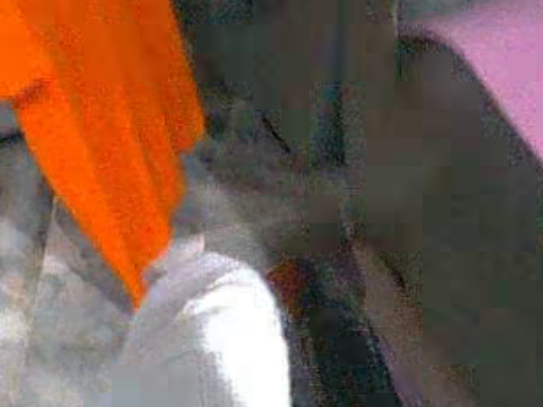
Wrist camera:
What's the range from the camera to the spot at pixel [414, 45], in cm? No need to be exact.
It's about 67 cm away.
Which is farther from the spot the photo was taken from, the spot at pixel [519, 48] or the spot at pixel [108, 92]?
It would be the spot at pixel [108, 92].
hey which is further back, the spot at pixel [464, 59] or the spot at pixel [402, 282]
The spot at pixel [402, 282] is farther.
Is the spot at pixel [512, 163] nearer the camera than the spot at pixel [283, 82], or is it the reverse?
Should be the spot at pixel [512, 163].
